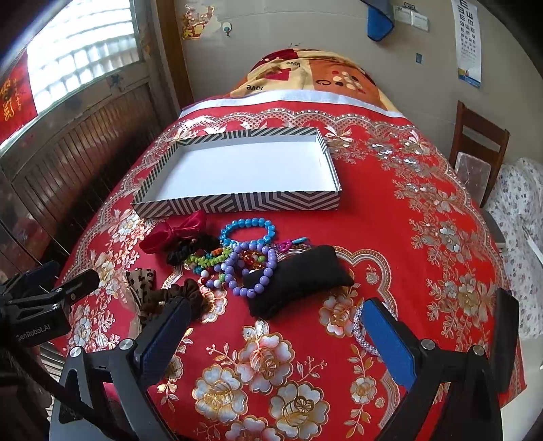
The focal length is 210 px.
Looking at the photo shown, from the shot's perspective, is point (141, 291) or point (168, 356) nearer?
point (168, 356)

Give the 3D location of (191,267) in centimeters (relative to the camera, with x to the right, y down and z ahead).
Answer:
(-10.0, 3.2, 24.3)

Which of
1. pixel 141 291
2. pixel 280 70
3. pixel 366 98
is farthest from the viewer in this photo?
pixel 280 70

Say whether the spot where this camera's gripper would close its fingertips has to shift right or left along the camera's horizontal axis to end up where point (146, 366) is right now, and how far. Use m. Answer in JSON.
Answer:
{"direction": "left", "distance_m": 0.049}

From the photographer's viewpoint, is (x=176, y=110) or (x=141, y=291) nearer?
(x=141, y=291)

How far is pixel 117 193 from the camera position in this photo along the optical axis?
1.255ft

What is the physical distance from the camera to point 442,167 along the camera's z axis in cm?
36.3

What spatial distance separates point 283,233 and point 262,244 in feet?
0.136

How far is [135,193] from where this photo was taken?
0.373m

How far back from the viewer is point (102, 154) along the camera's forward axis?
1.434 ft

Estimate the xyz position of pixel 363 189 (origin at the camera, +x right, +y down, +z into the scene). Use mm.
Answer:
(153, -87, 322)

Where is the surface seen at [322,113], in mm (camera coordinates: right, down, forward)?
(130, -339, 472)

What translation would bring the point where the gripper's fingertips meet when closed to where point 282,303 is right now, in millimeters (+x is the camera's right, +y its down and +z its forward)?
(8, 25, 71)

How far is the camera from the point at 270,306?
198 millimetres

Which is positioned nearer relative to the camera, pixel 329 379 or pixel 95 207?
pixel 329 379

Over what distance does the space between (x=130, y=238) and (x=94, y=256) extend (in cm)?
9.3

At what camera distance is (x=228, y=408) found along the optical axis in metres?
0.151

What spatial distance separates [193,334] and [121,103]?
2.409 feet

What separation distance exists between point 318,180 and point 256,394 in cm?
31.6

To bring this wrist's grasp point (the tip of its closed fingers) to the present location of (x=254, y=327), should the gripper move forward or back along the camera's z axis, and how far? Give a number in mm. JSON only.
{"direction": "forward", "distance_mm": 74}

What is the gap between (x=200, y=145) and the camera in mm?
432

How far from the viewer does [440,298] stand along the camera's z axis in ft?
0.644

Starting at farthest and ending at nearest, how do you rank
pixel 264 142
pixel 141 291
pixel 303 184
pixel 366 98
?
pixel 366 98 → pixel 264 142 → pixel 303 184 → pixel 141 291

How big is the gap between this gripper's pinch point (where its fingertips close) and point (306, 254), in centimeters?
10.1

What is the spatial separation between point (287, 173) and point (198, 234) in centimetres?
18.8

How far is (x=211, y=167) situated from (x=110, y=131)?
1.446 feet

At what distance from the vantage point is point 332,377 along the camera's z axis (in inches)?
6.53
